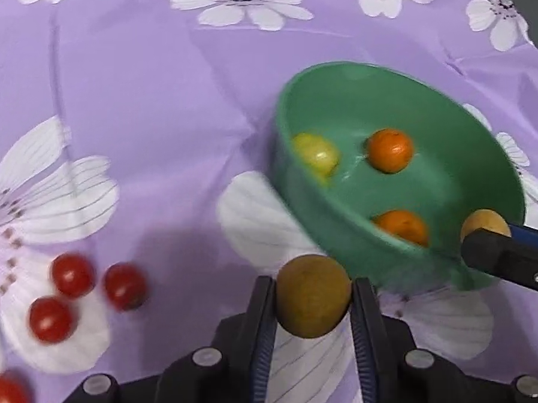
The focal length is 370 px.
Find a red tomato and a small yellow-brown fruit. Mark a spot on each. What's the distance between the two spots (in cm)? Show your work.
Red tomato: pixel (48, 319), depth ≈ 15.3 cm
Small yellow-brown fruit: pixel (311, 284), depth ≈ 10.7 cm
Difference across the image ≈ 15.1 cm
Depth difference = 15.3 − 10.7 = 4.6 cm
Distance = √(difference across the image² + depth difference²) = √(15.1² + 4.6²) = 15.8 cm
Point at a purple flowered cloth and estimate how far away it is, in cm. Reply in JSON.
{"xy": [69, 54], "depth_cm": 31.4}
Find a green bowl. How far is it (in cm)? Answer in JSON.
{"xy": [458, 173], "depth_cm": 34.1}
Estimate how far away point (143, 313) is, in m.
0.196
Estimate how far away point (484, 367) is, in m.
0.236
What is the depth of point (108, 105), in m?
0.286
